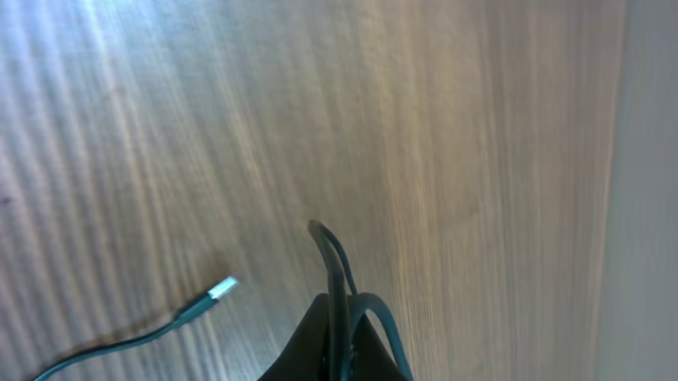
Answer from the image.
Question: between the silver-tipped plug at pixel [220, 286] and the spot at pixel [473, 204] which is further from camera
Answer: spot at pixel [473, 204]

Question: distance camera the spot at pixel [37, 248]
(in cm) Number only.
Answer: 13.3

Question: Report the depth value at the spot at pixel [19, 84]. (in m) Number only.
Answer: 0.122

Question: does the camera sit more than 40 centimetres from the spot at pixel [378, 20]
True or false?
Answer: false

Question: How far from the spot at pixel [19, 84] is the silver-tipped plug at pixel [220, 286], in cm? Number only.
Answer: 11.6

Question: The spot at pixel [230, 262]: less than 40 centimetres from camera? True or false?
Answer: true

